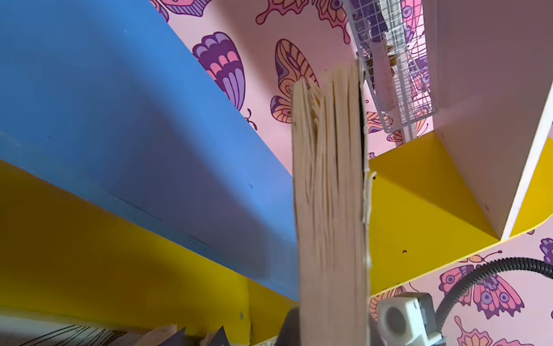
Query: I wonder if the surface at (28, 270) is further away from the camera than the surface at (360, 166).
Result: Yes
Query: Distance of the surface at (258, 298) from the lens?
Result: Around 547 millimeters
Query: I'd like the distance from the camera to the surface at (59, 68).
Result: Around 182 millimeters
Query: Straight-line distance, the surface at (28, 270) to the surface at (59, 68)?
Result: Around 167 millimeters
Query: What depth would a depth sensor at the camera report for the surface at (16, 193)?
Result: Around 290 millimeters
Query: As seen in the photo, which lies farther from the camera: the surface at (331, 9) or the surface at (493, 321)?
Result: The surface at (493, 321)
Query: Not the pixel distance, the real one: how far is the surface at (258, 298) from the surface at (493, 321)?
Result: Around 522 millimeters
